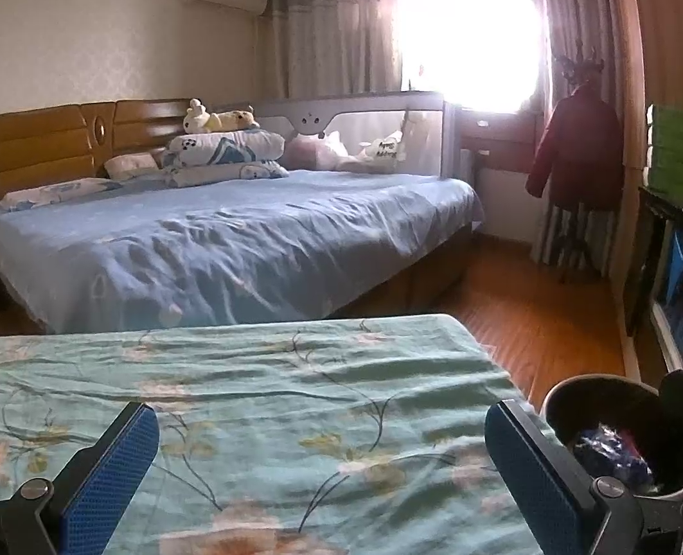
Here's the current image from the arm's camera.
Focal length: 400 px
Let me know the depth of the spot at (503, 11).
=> approximately 218.1 cm
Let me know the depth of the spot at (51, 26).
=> approximately 163.5 cm
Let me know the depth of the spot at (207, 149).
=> approximately 181.8 cm
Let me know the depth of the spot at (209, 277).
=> approximately 62.7 cm
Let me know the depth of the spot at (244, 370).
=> approximately 41.0 cm
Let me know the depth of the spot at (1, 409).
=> approximately 29.8 cm
